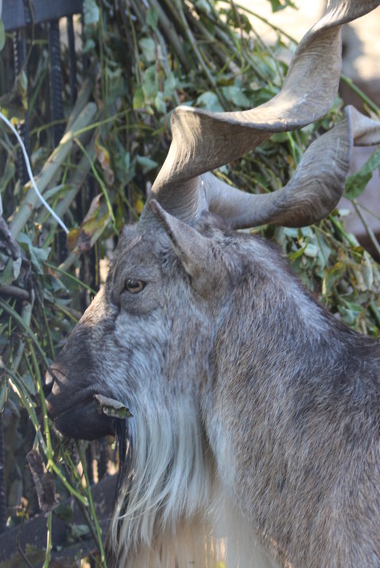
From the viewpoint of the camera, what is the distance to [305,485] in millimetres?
4690

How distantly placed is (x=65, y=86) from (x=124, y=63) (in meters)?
0.54

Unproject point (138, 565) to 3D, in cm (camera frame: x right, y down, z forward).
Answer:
(-18, 97, 572)

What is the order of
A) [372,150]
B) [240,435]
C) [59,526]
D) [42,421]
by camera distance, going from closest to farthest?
[240,435]
[42,421]
[59,526]
[372,150]

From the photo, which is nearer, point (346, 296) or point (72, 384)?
point (72, 384)

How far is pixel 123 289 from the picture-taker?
204 inches

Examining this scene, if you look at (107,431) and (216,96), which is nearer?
(107,431)

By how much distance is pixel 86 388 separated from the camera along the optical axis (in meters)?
5.11

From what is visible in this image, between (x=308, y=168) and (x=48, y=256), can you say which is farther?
(x=48, y=256)

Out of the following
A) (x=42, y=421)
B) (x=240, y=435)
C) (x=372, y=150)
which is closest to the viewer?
(x=240, y=435)

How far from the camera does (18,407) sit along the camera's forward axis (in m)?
6.43

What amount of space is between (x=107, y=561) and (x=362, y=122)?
1786 mm

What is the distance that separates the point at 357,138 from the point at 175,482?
128cm

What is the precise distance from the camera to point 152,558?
5.68 m

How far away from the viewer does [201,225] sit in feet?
17.4

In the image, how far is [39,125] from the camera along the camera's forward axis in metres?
8.21

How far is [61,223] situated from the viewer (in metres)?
6.28

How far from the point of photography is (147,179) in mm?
7927

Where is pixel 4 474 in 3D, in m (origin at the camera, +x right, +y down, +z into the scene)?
(-0.77, 0.80, 6.93)

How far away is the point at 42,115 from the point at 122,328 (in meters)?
3.23

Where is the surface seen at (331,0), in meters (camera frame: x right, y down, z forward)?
(0.40, -0.81, 4.72)

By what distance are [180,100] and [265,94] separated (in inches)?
15.6

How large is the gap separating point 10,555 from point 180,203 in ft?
5.93
